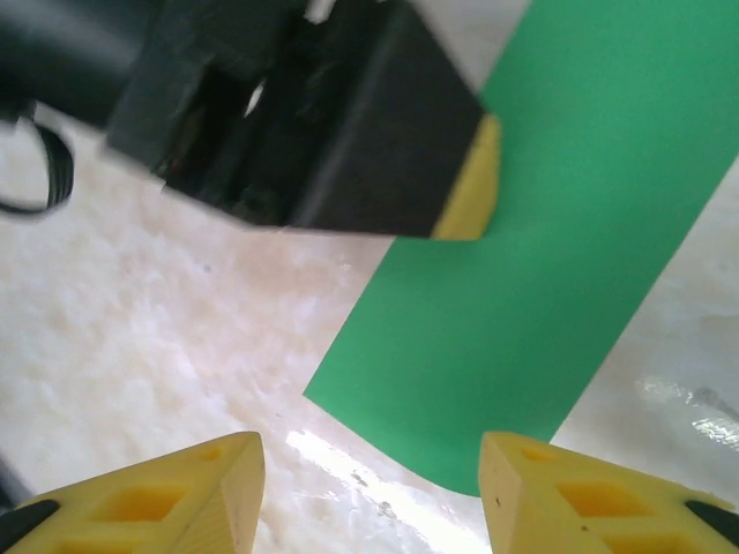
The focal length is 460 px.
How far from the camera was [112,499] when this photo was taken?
2.61 inches

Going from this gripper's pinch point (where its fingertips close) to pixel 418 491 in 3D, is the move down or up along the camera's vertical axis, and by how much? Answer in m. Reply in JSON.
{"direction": "down", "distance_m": 0.049}

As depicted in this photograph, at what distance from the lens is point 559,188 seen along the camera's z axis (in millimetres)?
154

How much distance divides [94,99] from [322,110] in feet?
0.147

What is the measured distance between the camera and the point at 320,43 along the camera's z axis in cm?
9.4

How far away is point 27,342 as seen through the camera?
0.990ft

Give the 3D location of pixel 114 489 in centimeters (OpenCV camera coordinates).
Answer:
(-3.8, 3.1, 6.8)

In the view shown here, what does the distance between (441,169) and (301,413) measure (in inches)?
5.59

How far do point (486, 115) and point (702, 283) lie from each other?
105 millimetres

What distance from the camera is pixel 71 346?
28.2 cm

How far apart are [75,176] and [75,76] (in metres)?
0.269

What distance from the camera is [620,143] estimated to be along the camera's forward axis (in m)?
0.149

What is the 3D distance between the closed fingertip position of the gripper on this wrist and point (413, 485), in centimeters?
10.3

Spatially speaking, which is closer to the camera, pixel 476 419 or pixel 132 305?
pixel 476 419

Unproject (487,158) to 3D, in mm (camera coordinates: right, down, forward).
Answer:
(30, -31, 114)

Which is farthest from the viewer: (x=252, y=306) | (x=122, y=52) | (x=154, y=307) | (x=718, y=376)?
(x=154, y=307)

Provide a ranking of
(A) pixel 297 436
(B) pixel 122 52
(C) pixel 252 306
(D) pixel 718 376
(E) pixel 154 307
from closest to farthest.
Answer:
(B) pixel 122 52 < (D) pixel 718 376 < (A) pixel 297 436 < (C) pixel 252 306 < (E) pixel 154 307

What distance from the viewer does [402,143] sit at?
10.2 cm

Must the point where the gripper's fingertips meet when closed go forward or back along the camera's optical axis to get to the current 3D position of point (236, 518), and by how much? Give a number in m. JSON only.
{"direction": "back", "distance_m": 0.017}

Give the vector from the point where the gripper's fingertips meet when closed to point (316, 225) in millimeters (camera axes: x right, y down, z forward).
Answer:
(-12, -48, 6)

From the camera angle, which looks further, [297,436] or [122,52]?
[297,436]

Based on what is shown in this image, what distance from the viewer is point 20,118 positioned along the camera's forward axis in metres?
0.095

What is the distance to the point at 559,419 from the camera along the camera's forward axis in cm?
16.4

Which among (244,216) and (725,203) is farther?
(725,203)

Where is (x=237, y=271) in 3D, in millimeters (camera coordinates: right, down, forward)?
(-69, -5, 237)

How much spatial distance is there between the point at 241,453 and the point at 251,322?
15.4cm

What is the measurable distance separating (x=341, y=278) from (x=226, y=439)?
0.429 feet
